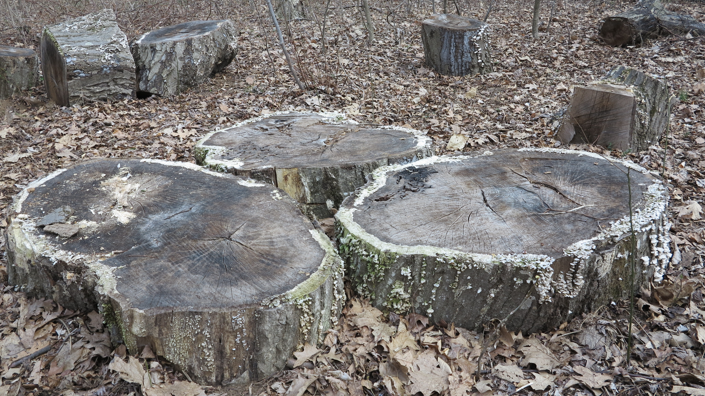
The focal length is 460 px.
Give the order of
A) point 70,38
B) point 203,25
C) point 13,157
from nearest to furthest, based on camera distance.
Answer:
1. point 13,157
2. point 70,38
3. point 203,25

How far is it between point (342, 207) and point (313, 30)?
786 centimetres

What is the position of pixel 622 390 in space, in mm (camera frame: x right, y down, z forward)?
(1240, 886, 2121)

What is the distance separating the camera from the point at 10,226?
2.48 meters

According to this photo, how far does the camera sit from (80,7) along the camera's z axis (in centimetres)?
1036

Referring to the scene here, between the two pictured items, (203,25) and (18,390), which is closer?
(18,390)

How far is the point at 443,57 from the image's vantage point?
724 cm

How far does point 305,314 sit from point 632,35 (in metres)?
8.51

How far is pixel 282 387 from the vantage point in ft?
7.01

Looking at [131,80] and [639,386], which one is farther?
[131,80]

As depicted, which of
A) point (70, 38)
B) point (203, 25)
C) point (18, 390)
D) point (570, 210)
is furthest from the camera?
point (203, 25)

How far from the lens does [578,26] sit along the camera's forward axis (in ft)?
30.8

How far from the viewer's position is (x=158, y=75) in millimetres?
6343

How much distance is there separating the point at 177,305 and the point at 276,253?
0.53 meters

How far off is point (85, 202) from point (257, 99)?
12.5 ft

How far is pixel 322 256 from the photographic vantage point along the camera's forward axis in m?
2.30

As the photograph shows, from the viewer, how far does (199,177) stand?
304 cm

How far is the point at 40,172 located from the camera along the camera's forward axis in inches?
173

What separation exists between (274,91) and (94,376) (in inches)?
195

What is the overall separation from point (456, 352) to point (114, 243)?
1.85 meters

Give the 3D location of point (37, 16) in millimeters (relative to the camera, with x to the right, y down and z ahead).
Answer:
(-6503, -3754, 9369)

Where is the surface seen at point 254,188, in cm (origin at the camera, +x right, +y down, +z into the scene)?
(-62, -6, 290)

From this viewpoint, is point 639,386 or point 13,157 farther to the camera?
point 13,157
